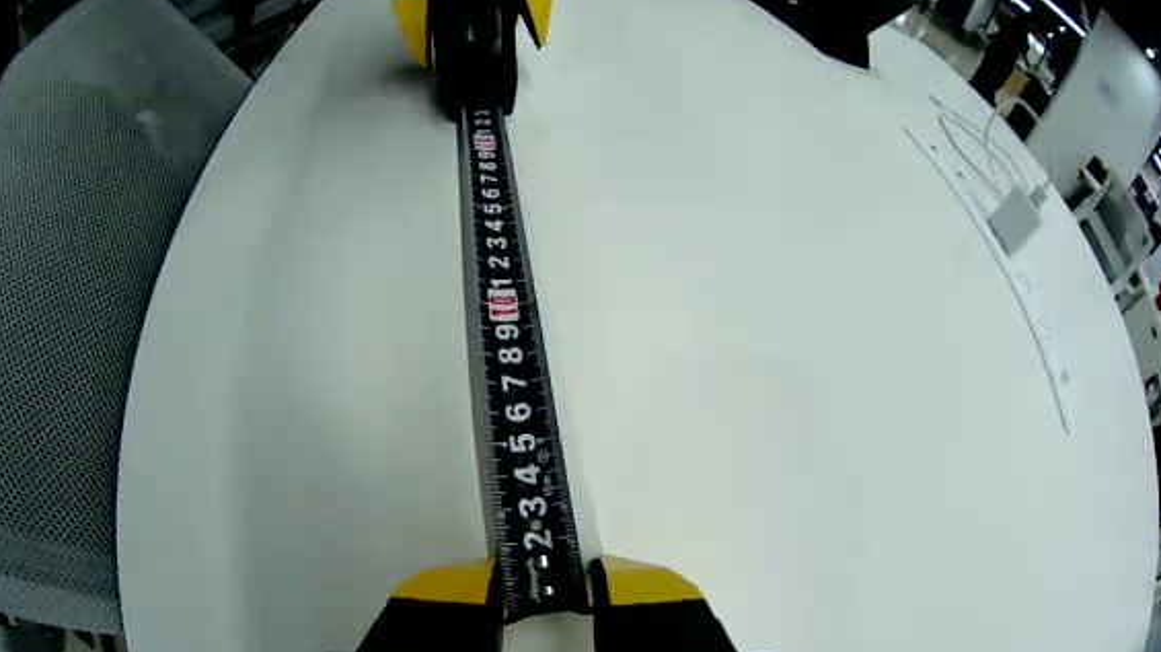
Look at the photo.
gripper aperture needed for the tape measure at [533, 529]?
2.5 centimetres
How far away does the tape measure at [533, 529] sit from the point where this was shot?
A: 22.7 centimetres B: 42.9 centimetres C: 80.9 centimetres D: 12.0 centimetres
D
